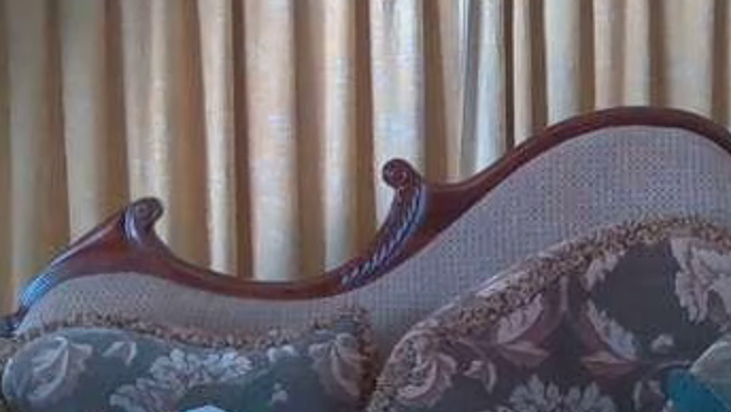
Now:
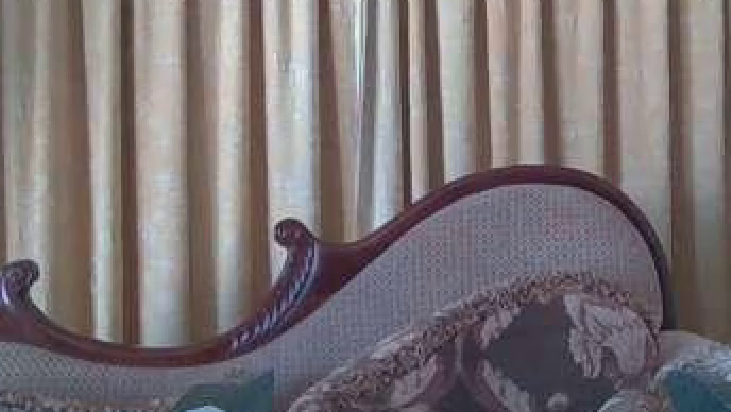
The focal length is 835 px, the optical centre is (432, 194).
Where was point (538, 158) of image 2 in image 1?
[644, 99]
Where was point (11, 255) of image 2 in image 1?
[135, 192]
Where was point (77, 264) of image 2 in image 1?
[195, 200]
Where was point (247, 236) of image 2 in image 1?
[354, 175]
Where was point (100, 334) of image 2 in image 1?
[218, 267]
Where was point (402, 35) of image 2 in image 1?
out of view
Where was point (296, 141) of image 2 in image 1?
[401, 81]
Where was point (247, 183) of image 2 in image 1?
[353, 123]
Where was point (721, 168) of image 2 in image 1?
out of view
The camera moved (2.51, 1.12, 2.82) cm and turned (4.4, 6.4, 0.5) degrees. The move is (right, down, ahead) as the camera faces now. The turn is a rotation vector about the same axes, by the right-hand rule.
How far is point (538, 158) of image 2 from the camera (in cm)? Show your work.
Same point in image 1: (644, 99)
Lens distortion: small
With the camera's turn undone = (644, 99) rotated by (-4.4, -6.4, -0.5) degrees = (546, 164)
Disparity in x = 546 - 538 = 8 px, too small to triangulate
Depth ≈ 230.3 cm
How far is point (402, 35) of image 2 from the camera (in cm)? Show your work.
Same point in image 1: out of view, so can't triangulate
Depth ≈ 229.6 cm
